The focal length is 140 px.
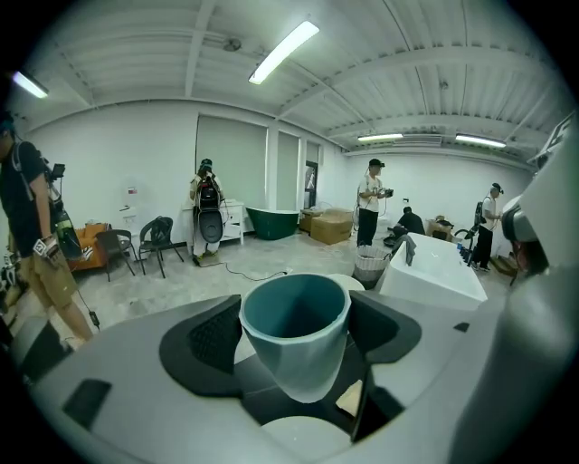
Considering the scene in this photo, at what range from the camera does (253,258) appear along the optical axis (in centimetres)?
202.5

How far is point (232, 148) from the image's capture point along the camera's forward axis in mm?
2457

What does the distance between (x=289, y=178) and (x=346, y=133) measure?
6.583 feet

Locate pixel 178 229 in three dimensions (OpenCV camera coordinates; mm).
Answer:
(-2086, 6, 2114)

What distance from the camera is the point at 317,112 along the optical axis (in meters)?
2.54

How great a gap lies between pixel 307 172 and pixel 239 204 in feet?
8.78

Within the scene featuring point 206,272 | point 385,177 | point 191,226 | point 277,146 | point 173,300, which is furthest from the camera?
point 385,177

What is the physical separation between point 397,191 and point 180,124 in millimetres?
5714

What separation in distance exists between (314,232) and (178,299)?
8.470 ft

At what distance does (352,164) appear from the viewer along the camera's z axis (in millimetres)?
4623

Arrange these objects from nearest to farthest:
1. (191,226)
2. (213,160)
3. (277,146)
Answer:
1. (191,226)
2. (213,160)
3. (277,146)

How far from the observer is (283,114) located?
2428mm

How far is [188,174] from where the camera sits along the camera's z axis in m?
2.02

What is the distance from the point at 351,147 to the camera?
4.34 m

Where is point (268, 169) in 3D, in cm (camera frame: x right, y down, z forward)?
(-53.8, -142.3, 303.2)

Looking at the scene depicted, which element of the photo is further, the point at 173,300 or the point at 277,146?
the point at 277,146

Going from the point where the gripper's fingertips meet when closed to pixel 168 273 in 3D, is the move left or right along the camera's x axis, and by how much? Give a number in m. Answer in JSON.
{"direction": "left", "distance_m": 1.625}

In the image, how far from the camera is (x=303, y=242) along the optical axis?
2.79 m

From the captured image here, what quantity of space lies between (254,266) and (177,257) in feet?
4.31

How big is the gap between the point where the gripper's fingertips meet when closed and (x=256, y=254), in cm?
218.3

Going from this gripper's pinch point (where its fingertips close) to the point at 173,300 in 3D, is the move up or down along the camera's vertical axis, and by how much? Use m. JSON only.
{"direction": "down", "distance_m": 0.663}

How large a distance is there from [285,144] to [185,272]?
11.430 ft

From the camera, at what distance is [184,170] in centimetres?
195.4

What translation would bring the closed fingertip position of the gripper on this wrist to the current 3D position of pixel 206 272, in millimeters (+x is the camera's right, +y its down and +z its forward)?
(-1108, 507, 1462)

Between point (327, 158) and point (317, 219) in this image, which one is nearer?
point (317, 219)

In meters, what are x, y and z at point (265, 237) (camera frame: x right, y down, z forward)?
(-0.532, 0.177, 2.801)
